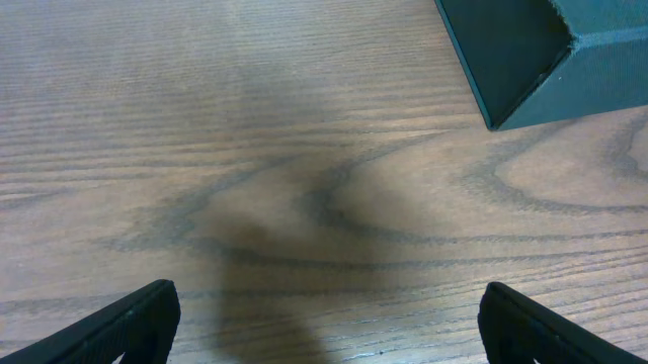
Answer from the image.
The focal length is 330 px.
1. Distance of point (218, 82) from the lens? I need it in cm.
23.5 centimeters
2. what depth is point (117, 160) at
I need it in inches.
8.4 inches
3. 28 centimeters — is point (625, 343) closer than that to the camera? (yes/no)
yes
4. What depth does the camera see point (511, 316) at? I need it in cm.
7.6 centimeters
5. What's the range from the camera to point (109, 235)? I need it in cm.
19.6 centimeters
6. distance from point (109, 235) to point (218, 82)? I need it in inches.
4.8 inches
